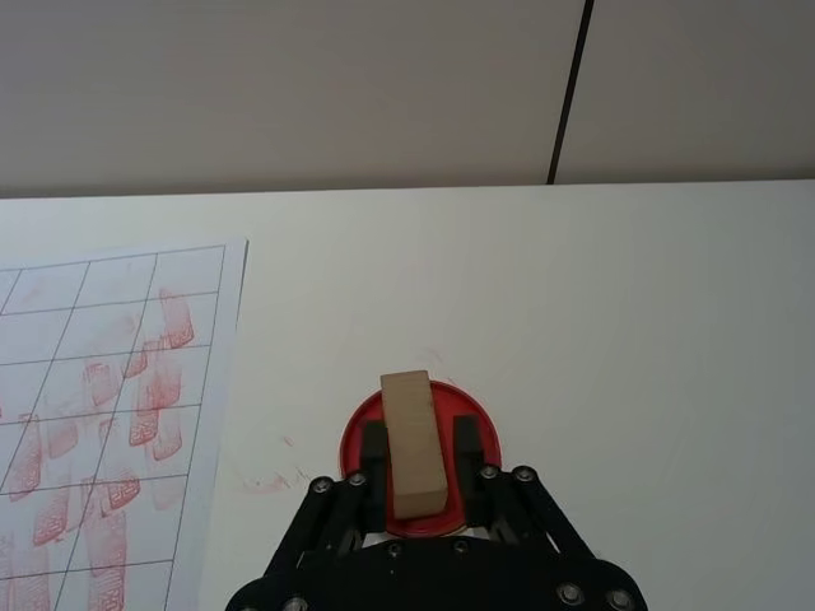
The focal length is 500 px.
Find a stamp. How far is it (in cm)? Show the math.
Location: (410, 439)
Endpoints: (406, 372), (422, 516)
Span in pixels = sqrt((422 - 406)**2 + (516 - 372)**2) = 145 px
True span ~ 5.0 cm
Distance = focal length * true span / span in pixels = 500 * 5.0 / 145 = 17.2 cm
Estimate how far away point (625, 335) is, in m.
0.255
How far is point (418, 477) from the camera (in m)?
0.167
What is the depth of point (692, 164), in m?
0.312
